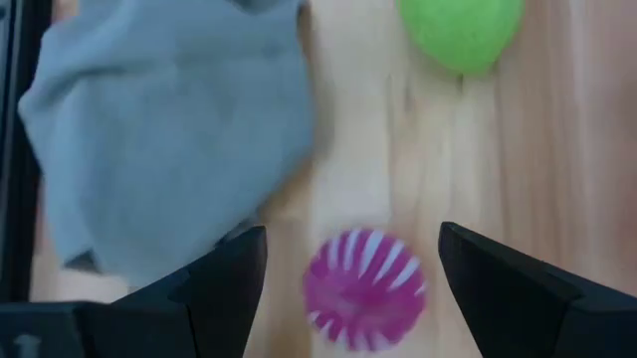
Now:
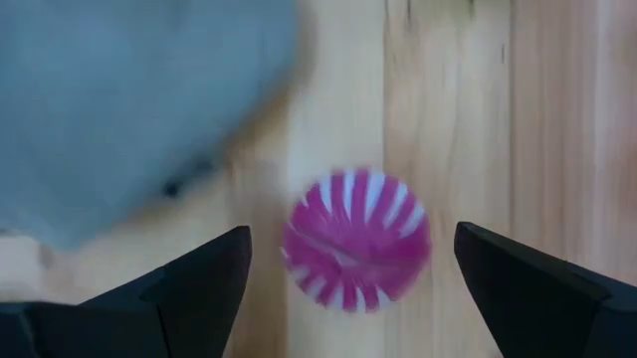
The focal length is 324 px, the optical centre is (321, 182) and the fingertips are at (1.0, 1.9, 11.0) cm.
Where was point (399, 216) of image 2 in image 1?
[392, 270]
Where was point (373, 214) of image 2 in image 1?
[370, 266]
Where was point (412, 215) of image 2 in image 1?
[405, 268]
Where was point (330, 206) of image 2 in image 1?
[337, 259]
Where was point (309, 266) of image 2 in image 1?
[320, 309]
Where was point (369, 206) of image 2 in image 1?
[368, 260]
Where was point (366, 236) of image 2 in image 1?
[364, 285]
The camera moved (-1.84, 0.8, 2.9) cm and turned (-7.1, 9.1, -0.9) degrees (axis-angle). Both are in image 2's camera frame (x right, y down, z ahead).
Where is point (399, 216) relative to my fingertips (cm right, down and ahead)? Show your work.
In image 1: (392, 270)
Lens distortion: small
Corrected for the turn = (392, 270) rotated by (7.1, -9.1, 0.9) degrees = (337, 227)
Shift in x = 337 - 399 = -62 px
Pixels from centre = 337 - 321 = 16 px
Depth = (focal length * move right - pixels from centre * move ahead) / shift = (324 * (-1.84) - 16 * 2.9) / (-62) = (-596.16 - 46.4) / (-62) = -642.56 / (-62) = 10.4 cm
Right of the camera = (x - centre x) * depth / focal length = (399 - 321) * 10.4 / 324 = 2.5 cm
Down from the camera = (y - centre y) * depth / focal length = (216 - 182) * 10.4 / 324 = 1.1 cm
From the fingertips = (right, down, depth) - fingertips = (2.5, 1.1, 10.4) - (1.0, 1.9, 11.0) = (1.5, -0.8, -0.6) cm
Between the fingers? yes
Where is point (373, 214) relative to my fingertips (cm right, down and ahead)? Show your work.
In image 1: (370, 266)
Lens distortion: small
Corrected for the turn = (370, 266) rotated by (7.1, -9.1, 0.9) degrees = (317, 224)
Shift in x = 317 - 373 = -56 px
Pixels from centre = 317 - 321 = -4 px
Depth = (focal length * move right - pixels from centre * move ahead) / shift = (324 * (-1.84) - (-4) * 2.9) / (-56) = (-596.16 - (-11.6)) / (-56) = -584.56 / (-56) = 10.4 cm
Right of the camera = (x - centre x) * depth / focal length = (373 - 321) * 10.4 / 324 = 1.7 cm
Down from the camera = (y - centre y) * depth / focal length = (214 - 182) * 10.4 / 324 = 1.0 cm
From the fingertips = (right, down, depth) - fingertips = (1.7, 1.0, 10.4) - (1.0, 1.9, 11.0) = (0.7, -0.9, -0.6) cm
Between the fingers? maybe
